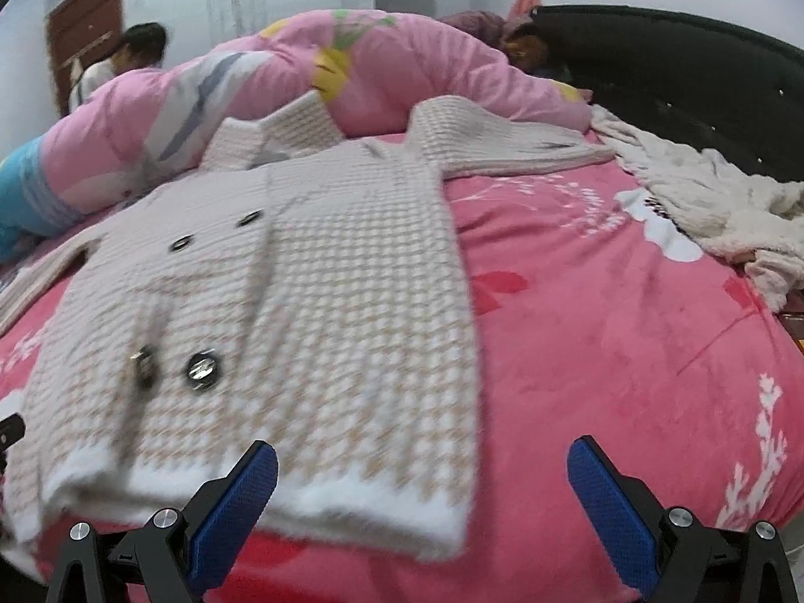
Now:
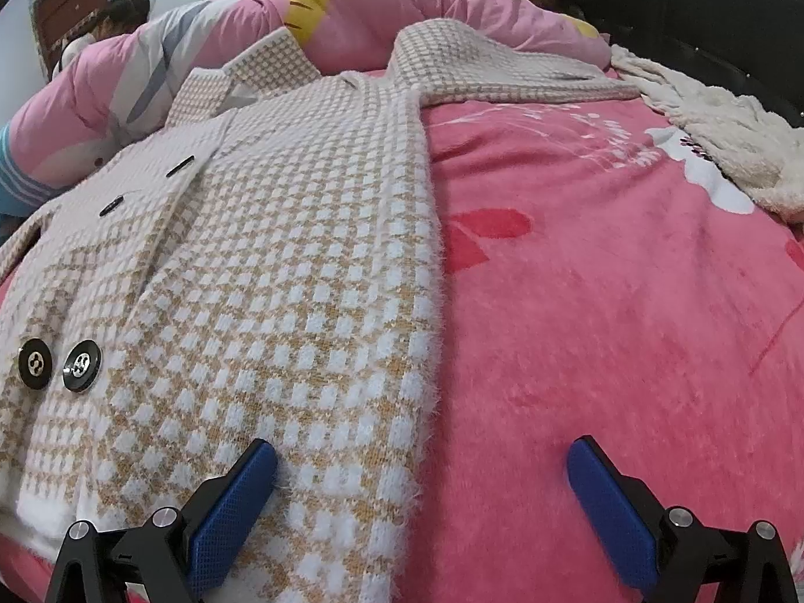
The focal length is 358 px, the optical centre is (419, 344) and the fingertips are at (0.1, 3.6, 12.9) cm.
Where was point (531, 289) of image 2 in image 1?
[528, 326]
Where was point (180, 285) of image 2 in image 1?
[285, 316]
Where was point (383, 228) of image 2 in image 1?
[435, 285]
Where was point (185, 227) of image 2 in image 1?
[269, 271]
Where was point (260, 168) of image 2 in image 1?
[324, 229]
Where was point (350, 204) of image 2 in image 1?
[405, 265]
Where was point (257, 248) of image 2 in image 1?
[341, 293]
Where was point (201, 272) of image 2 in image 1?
[298, 307]
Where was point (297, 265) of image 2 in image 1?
[376, 306]
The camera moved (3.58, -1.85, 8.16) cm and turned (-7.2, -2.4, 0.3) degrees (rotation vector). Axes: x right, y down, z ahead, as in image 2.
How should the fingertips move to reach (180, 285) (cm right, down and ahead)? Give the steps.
In image 1: (285, 316)
Lens distortion: too large to triangulate
Depth ~ 14.4 cm
Right of the camera ~ -11.6 cm
Down from the camera ~ -2.8 cm
From the fingertips = (right, down, depth) - fingertips = (-11.6, -2.8, 14.4) - (0.1, 3.6, 12.9) = (-11.7, -6.4, 1.5) cm
If I closed now, would that point be between the fingertips? no
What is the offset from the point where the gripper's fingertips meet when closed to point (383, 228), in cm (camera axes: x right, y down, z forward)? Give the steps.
In image 1: (435, 285)
Lens distortion: small
With the camera's turn undone = (435, 285) rotated by (7.2, 2.4, -0.3) degrees = (450, 237)
Parallax in x = 450 - 383 = 67 px
Pixels from centre = 450 - 419 = 31 px
Depth = (focal length * move right - pixels from centre * move ahead) / parallax = (358 * 3.58 - 31 * 8.16) / 67 = (1281.64 - 252.96) / 67 = 1028.68 / 67 = 15.4 cm
Right of the camera ~ -1.6 cm
Down from the camera ~ -5.2 cm
From the fingertips = (right, down, depth) - fingertips = (-1.6, -5.2, 15.4) - (0.1, 3.6, 12.9) = (-1.7, -8.8, 2.5) cm
If I closed now, would that point be between the fingertips? no
